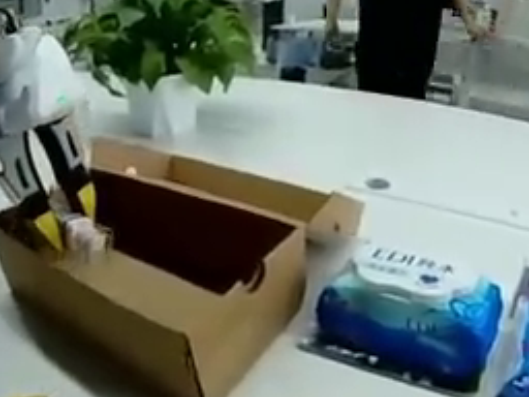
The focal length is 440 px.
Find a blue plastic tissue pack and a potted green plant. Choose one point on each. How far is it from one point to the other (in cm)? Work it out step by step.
Blue plastic tissue pack: at (418, 317), depth ≈ 32.0 cm
Potted green plant: at (160, 44), depth ≈ 72.5 cm
Difference across the image ≈ 50.5 cm
Depth difference = 72.5 − 32.0 = 40.5 cm
Distance = √(difference across the image² + depth difference²) = √(50.5² + 40.5²) = 64.7 cm
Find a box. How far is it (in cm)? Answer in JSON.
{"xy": [197, 286], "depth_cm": 43.0}
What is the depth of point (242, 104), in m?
1.068
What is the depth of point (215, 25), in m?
0.760
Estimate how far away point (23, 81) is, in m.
0.256
